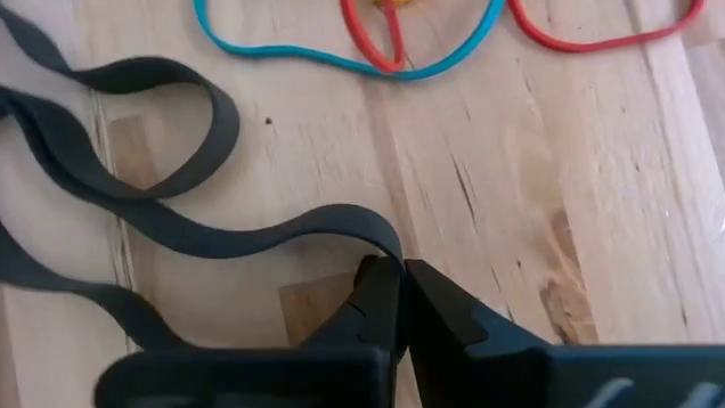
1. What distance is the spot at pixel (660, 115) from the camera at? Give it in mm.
100 millimetres
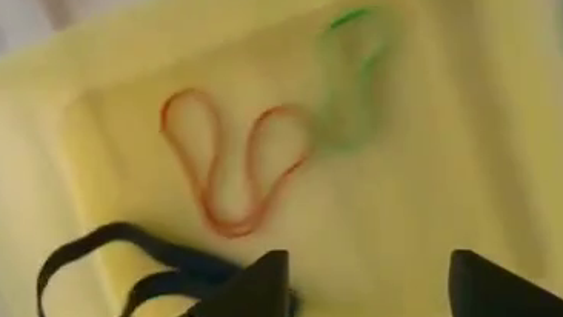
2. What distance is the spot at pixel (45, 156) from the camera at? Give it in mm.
298 millimetres
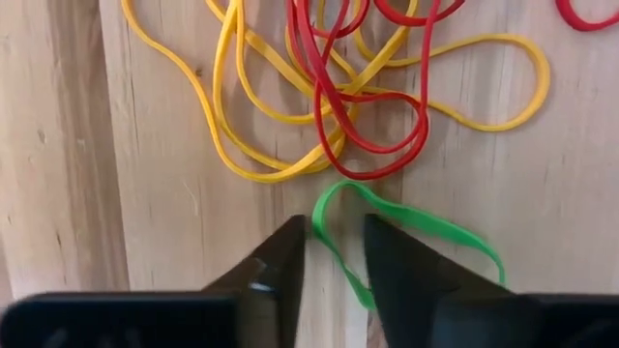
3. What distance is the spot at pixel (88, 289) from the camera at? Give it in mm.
110 millimetres
